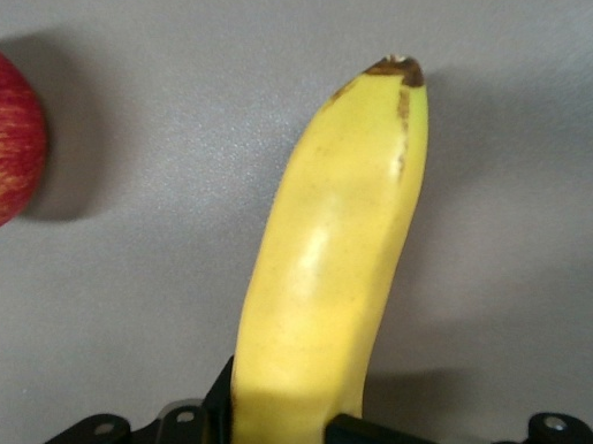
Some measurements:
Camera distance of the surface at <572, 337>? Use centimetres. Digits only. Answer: 14.3
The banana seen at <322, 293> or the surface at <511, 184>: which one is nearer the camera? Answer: banana seen at <322, 293>
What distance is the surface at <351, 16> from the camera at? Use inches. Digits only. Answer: 5.7
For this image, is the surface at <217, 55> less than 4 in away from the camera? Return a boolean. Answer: False
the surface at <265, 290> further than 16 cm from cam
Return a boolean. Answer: False
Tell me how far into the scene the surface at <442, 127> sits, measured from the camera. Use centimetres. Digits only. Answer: 14.2
